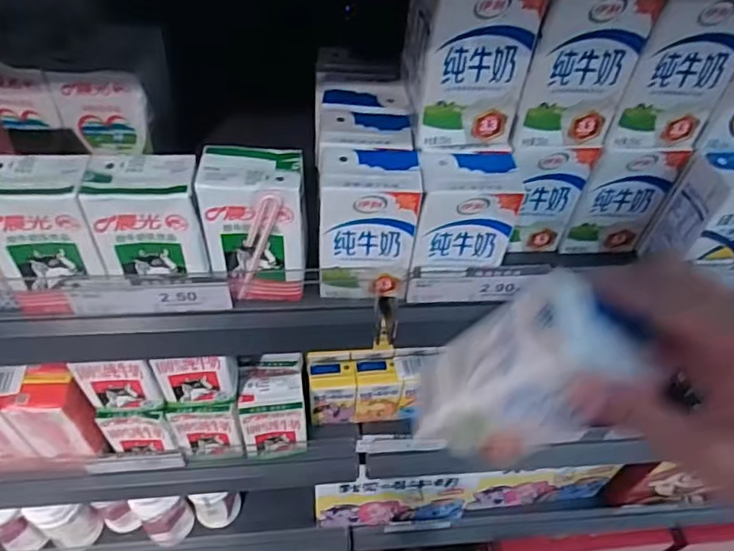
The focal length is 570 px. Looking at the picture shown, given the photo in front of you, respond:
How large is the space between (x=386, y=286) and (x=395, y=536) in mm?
612

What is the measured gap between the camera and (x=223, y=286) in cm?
40.2

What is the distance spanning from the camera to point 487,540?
0.946 m

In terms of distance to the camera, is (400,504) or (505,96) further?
(400,504)

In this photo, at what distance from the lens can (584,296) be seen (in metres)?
0.256

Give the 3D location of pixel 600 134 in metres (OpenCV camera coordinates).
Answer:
(0.161, -0.097, 0.395)

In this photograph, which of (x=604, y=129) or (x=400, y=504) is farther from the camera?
(x=400, y=504)

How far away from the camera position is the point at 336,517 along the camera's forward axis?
846 mm

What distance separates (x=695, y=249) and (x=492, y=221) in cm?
16.2

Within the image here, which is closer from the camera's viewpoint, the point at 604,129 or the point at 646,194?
the point at 604,129

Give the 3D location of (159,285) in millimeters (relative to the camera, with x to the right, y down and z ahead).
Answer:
(-142, 7, 392)

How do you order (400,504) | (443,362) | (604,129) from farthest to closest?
(400,504) → (604,129) → (443,362)

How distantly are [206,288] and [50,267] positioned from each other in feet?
0.330

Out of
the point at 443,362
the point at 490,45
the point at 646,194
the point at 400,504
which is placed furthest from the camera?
the point at 400,504

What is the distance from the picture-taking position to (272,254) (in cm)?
39.2

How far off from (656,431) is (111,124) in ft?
1.421

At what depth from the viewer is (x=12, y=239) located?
0.357m

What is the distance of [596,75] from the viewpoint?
0.361m

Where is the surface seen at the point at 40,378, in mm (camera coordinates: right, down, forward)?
(-310, 98, 543)

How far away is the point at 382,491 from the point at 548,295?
593 millimetres

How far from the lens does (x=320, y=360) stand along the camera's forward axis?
631 mm

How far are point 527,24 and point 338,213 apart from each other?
0.159m

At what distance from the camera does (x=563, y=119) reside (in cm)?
38.4
